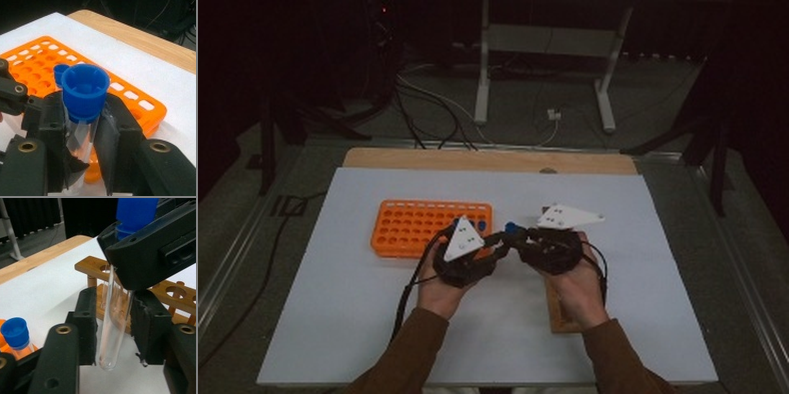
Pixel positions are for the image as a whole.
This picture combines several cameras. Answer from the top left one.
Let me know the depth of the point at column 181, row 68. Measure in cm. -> 41.9
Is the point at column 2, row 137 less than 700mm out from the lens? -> yep
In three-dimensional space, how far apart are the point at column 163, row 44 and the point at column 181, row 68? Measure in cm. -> 11.3
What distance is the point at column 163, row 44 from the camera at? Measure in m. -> 0.513
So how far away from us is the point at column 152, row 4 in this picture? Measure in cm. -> 147.7
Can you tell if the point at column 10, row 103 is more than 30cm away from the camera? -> nope
